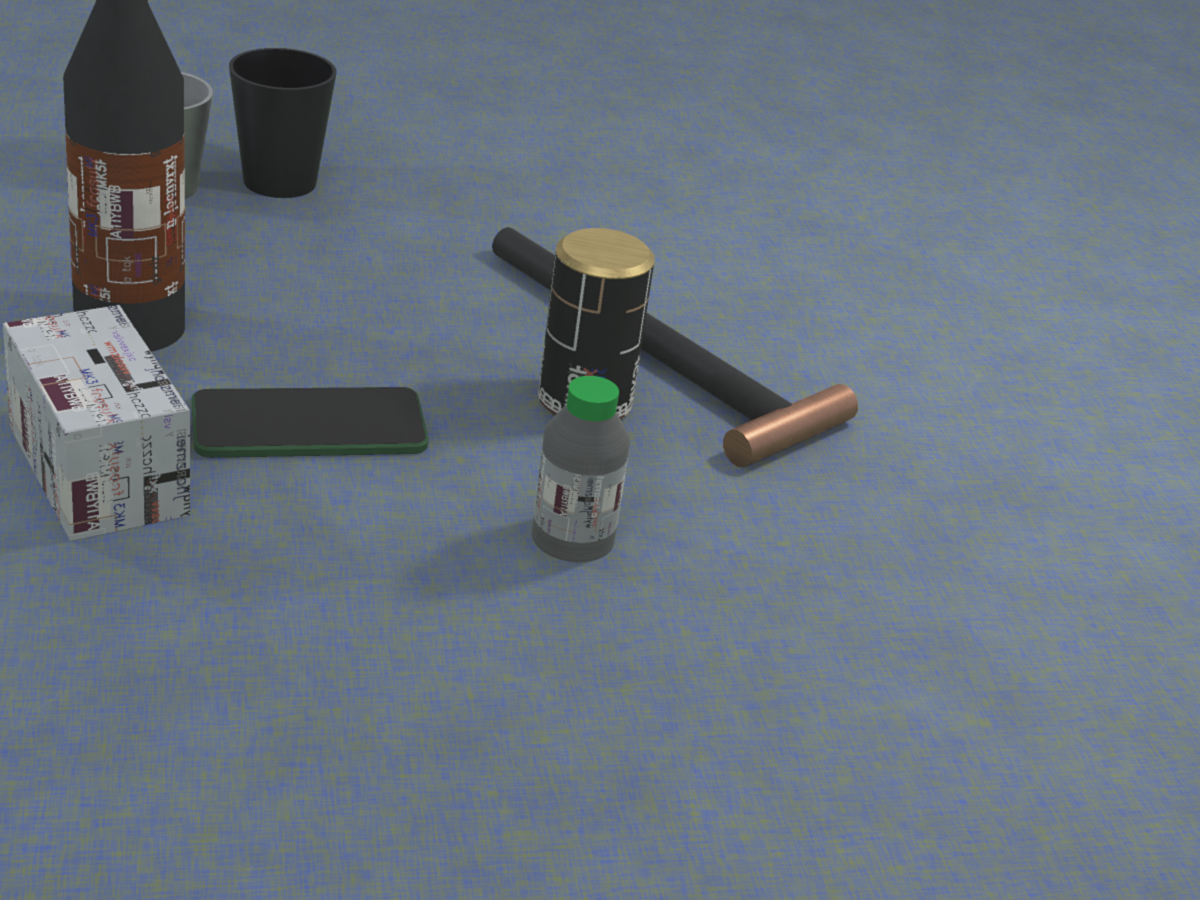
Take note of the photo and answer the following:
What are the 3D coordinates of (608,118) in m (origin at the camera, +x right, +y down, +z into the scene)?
(0.008, -0.309, 1.689)

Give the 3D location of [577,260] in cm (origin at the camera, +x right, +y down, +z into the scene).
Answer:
(-1.5, -12.3, 118.1)

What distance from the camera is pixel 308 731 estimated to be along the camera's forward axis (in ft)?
3.152

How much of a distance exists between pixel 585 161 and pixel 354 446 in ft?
1.699

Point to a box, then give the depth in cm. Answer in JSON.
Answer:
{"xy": [97, 421], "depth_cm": 104.0}

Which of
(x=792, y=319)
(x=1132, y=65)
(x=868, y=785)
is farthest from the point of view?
(x=1132, y=65)

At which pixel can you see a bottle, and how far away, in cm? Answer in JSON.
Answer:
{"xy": [581, 474], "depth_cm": 107.7}

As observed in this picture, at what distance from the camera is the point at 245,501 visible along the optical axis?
112.4 cm

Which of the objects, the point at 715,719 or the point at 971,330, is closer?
the point at 715,719

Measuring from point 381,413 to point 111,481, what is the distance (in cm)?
20.9

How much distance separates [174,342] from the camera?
1.268 meters

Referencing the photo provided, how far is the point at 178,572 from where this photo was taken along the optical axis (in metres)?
1.058

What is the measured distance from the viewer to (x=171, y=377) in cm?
123.1

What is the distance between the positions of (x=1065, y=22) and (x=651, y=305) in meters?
0.923

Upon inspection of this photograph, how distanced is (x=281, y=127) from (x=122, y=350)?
0.379m

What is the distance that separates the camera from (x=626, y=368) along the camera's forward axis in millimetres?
1224

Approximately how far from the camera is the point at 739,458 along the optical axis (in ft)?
4.001

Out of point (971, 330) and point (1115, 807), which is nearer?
point (1115, 807)

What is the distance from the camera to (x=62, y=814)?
891mm
